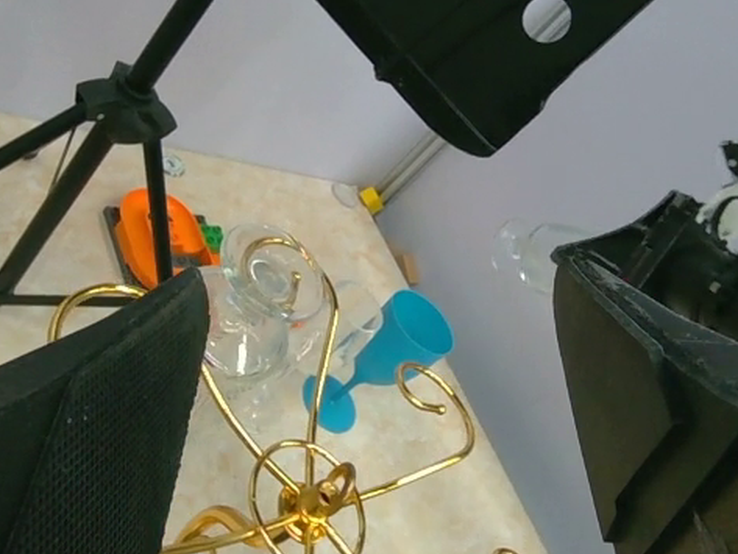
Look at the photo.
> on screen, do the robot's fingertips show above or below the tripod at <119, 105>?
below
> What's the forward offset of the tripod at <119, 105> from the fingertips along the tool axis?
9.7in
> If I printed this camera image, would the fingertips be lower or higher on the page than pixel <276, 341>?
higher
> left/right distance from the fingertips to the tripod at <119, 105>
left by 7.0in
